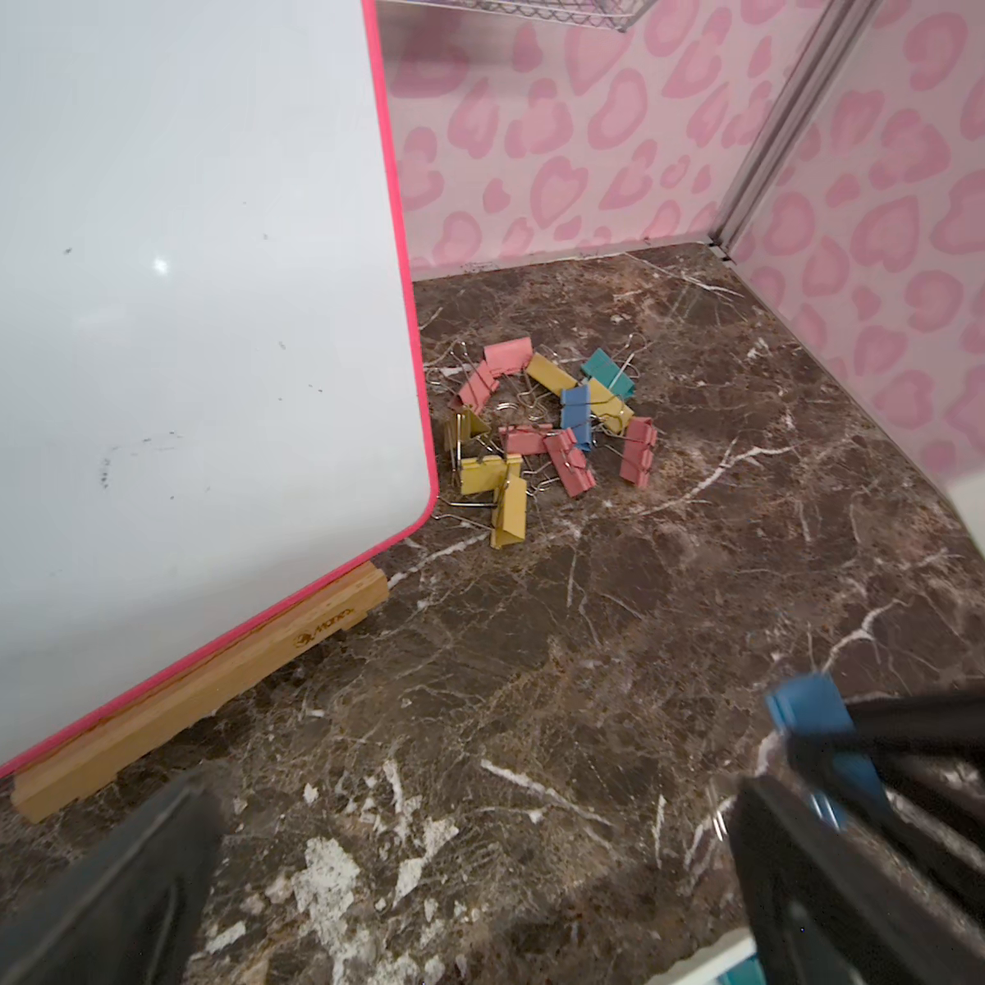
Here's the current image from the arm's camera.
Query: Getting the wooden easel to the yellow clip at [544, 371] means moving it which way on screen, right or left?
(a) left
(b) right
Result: (b) right
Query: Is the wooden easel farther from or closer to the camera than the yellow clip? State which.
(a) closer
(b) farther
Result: (a) closer
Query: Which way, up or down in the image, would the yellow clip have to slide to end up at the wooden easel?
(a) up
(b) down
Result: (b) down
